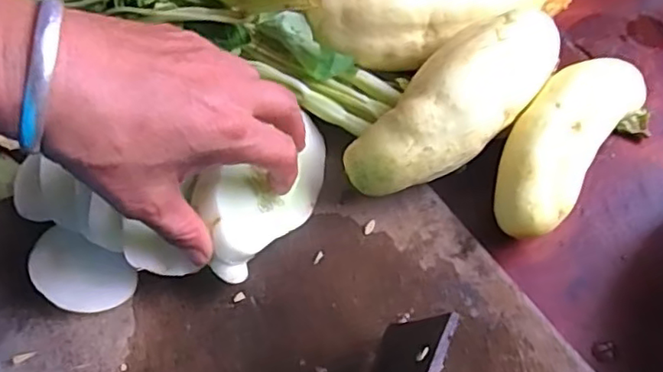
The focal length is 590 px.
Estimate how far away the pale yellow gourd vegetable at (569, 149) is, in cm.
37.6
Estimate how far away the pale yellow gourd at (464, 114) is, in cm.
35.3
